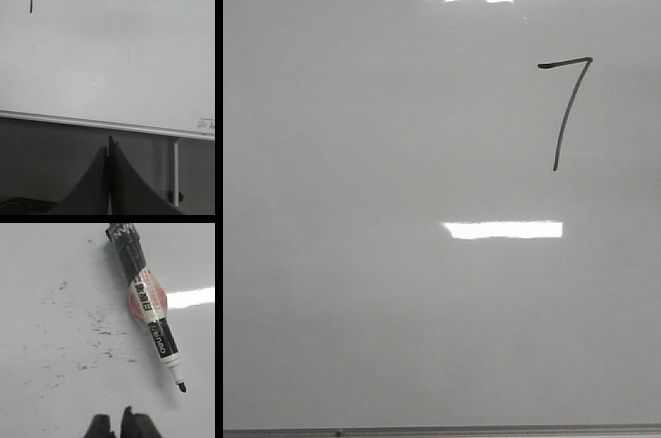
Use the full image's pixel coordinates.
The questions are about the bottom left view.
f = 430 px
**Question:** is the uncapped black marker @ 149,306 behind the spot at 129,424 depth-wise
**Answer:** Yes

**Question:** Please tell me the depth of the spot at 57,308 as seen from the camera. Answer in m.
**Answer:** Estimated at 0.343 m.

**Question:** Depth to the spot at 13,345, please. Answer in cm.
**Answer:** Maybe 34.6 cm.

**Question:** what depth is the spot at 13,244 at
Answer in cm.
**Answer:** Around 34.4 cm.

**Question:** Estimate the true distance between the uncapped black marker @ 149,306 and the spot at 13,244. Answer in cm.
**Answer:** It's about 12.1 cm.

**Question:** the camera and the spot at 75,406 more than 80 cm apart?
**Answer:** No

